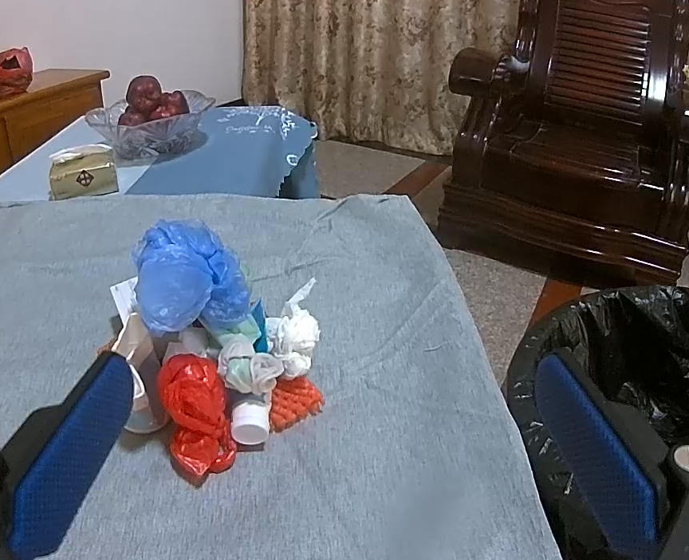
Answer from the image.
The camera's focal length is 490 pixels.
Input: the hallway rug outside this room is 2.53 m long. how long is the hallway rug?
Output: 2.53 m
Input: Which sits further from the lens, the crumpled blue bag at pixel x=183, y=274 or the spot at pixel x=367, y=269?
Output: the spot at pixel x=367, y=269
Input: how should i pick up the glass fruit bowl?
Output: lift it slowly with a firm grip on both sides and keep it level so the fruit doesn't roll out.
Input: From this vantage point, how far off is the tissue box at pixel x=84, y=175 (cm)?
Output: 69.9 cm
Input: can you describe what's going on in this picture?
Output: a small heap of crumpled plastic bags and other odds and ends sits on a grey cloth, with two blue gripper pads at the sides. a bin with a black liner is on the right. behind it all are a carved dark wooden chair, patterned curtains and another table with a bowl of fruit.
